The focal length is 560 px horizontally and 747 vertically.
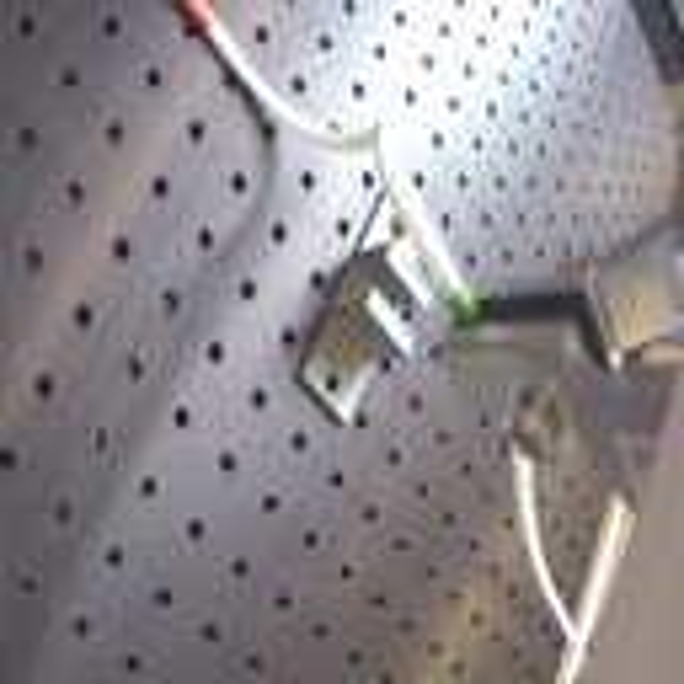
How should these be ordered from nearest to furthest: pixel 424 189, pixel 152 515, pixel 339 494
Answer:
pixel 152 515 < pixel 339 494 < pixel 424 189

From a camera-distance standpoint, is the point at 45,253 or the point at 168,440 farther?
the point at 168,440

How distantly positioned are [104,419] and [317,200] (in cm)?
12.0

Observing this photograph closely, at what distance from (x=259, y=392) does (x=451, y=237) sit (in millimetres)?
126

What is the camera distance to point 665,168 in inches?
19.44

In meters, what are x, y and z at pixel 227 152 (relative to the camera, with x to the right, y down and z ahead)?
(-0.050, -0.061, 0.228)

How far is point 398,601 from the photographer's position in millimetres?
277

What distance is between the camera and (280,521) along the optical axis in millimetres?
239

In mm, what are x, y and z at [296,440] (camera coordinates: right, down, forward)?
(-23, 32, 254)

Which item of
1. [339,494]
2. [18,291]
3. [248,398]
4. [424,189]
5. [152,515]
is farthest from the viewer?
[424,189]

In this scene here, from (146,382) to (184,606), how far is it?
7.0 centimetres

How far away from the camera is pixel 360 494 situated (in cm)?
26.5

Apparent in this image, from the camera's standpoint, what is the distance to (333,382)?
0.26 m

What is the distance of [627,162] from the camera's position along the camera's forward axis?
444mm

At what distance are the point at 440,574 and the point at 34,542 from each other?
0.21 meters

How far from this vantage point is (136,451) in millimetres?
203

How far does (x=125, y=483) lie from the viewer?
0.20 meters

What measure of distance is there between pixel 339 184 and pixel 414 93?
6.8 cm

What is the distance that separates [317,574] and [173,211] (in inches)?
5.36

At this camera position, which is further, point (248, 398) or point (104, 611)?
point (248, 398)

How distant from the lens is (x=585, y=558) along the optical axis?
386 mm

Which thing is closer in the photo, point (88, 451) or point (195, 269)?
point (88, 451)

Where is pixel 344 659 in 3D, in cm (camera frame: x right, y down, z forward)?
(-0.1, 11.5, 25.7)
